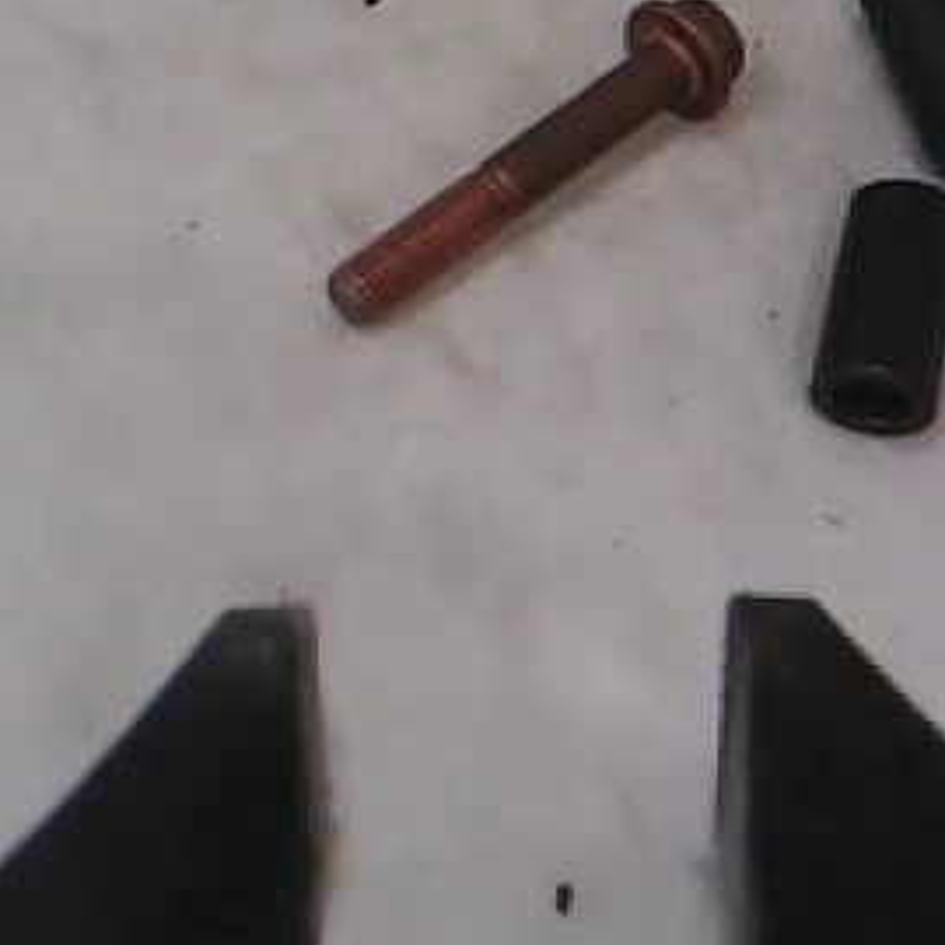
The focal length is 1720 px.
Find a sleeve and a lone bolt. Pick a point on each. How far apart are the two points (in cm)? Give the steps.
Sleeve: at (890, 299), depth ≈ 25.5 cm
Lone bolt: at (537, 152), depth ≈ 26.0 cm
Offset in the image plane ≈ 5.7 cm
Depth offset = 26.0 - 25.5 = 0.5 cm
Straight-line distance = √(offset in the image plane² + depth offset²) = √(5.7² + 0.5²) = 5.7 cm
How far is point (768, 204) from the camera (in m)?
0.276
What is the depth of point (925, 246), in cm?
26.0
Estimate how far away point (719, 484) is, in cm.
24.9
